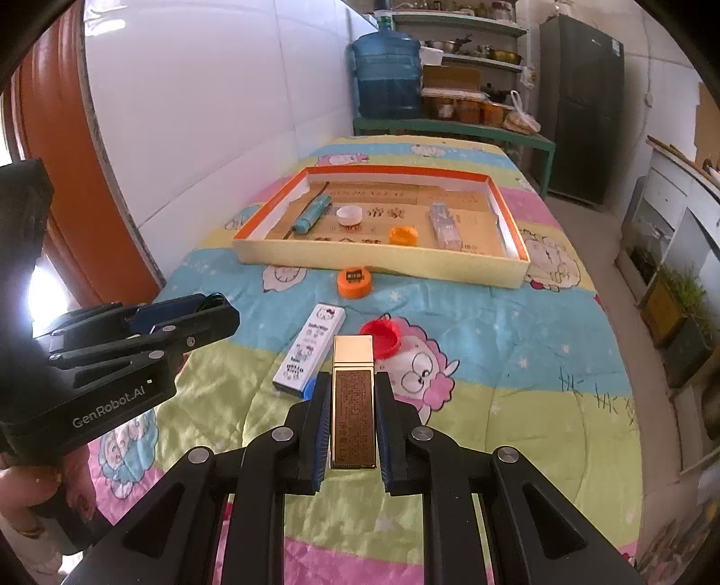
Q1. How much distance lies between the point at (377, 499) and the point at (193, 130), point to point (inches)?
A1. 18

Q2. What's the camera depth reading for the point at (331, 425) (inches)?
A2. 4

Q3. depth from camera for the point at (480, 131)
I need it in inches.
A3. 32

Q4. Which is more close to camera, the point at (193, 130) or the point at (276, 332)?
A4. point at (276, 332)

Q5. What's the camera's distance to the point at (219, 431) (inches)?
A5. 6

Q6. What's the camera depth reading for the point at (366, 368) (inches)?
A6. 5

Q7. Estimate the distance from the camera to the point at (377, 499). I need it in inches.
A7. 5

